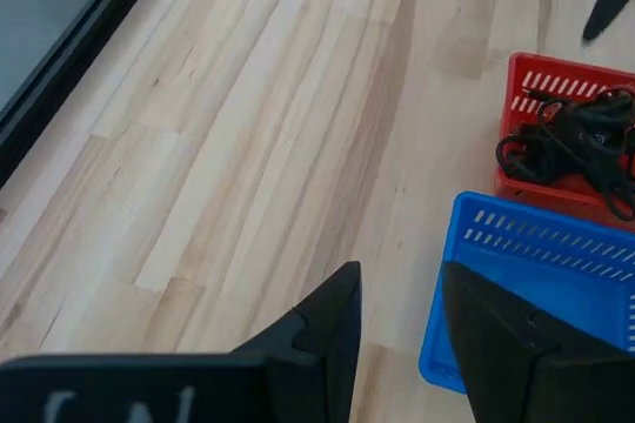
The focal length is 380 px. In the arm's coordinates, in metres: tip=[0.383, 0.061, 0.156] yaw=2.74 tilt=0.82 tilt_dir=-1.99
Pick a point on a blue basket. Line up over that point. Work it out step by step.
Blue basket: at (621, 282)
Going straight down, the gripper lands at: (382, 353)
Offset right in the picture ≈ 0.170 m
Offset up in the picture ≈ 0.045 m
Picture right, in the arm's axes = (cos(yaw), sin(yaw)) = (cos(2.74), sin(2.74)) = (-0.920, 0.391)
Picture up, in the arm's axes = (-sin(yaw), cos(yaw)) = (-0.391, -0.920)
Move = offset right * picture right + offset up * picture up = 0.170 * (-0.920, 0.391) + 0.045 * (-0.391, -0.920) = (-0.174, 0.025) m
Target = tip + move = (0.383, 0.061) + (-0.174, 0.025) = (0.209, 0.086) m
Distance to move = sqrt((-0.174)^2 + 0.025^2) = 0.176 m
Already lined up (within 0.02 m)? 0.176 >= 0.02, so no
